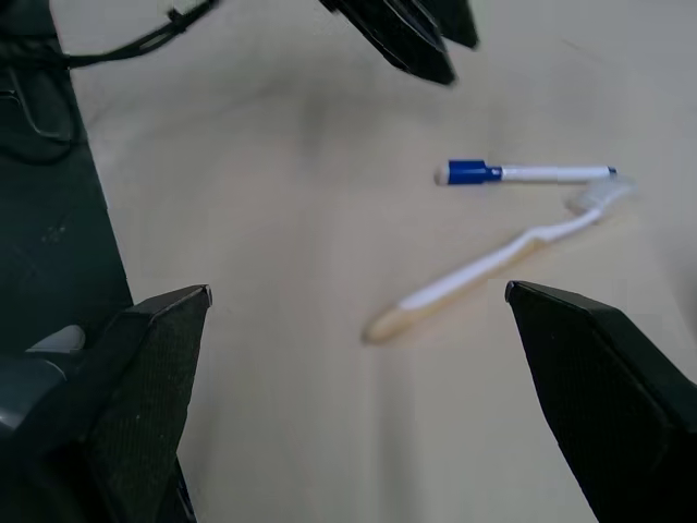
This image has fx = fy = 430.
**Question:** Which lies at a shorter distance from the camera: the surface at (649, 349) or the surface at (521, 307)?
**Answer:** the surface at (649, 349)

**Question:** Which lies at a shorter distance from the camera: the surface at (691, 338) or the surface at (130, 449)?
**Answer:** the surface at (130, 449)

**Question:** Which lies at a shorter distance from the camera: the surface at (547, 258) or the surface at (669, 369)?
**Answer:** the surface at (669, 369)

**Question:** What distance is the surface at (151, 349) from the camera at? Answer in centimetres. A rough figure will do.
**Answer:** roughly 7 cm

**Question:** Length of the straight line joining the surface at (669, 369) and the surface at (151, 349)? Answer in centimetres. A rough figure will do.
**Answer:** roughly 8 cm

**Question:** Estimate the true distance between the surface at (691, 338) and the surface at (130, 449). Answer in centimetres. A rough figure will do.
**Answer:** roughly 26 cm

